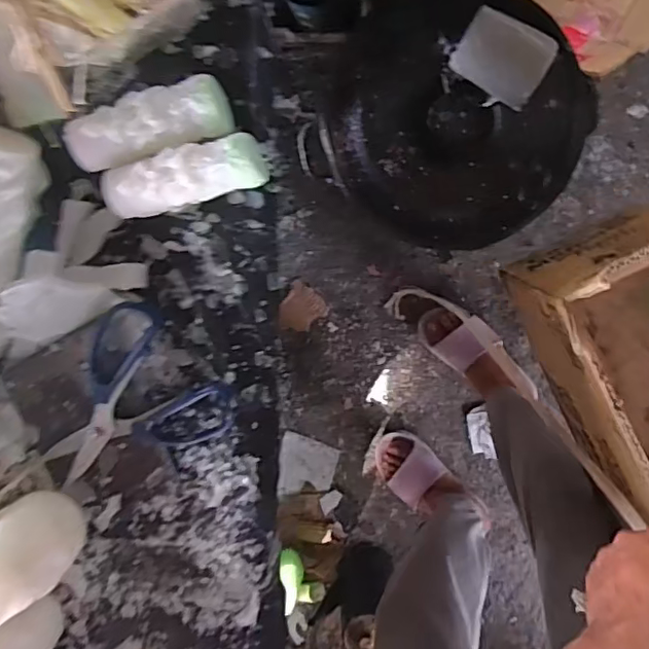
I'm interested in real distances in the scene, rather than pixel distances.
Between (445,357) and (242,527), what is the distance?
68.8cm

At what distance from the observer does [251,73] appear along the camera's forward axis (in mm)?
407

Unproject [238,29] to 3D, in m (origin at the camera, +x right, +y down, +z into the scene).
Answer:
(-0.062, -0.212, 0.400)

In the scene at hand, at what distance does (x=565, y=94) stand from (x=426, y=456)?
68.5cm

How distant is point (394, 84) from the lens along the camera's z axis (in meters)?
0.740

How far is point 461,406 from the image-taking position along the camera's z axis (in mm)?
1109

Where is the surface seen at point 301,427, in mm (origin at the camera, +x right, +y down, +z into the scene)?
(-42, 200, 1155)

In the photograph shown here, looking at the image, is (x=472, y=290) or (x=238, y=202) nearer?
(x=238, y=202)

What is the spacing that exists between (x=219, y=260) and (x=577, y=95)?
550mm

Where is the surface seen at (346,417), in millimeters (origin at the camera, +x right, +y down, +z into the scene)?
(45, 180, 1146)

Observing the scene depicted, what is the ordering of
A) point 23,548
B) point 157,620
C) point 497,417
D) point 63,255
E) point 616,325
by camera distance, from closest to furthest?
point 23,548 < point 63,255 < point 157,620 < point 616,325 < point 497,417

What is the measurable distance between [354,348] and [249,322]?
0.687 metres

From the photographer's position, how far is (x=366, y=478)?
45.74 inches

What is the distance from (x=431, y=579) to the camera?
2.336 feet

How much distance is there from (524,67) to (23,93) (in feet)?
1.722

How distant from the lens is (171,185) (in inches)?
15.27

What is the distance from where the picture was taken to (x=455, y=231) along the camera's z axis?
2.483ft

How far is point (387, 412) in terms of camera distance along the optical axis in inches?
44.69

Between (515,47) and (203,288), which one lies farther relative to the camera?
(515,47)

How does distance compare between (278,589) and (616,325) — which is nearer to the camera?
(278,589)

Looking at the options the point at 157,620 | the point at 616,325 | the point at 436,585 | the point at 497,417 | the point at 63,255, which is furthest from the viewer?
the point at 497,417

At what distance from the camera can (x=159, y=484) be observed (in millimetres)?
462

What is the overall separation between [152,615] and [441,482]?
2.268 ft
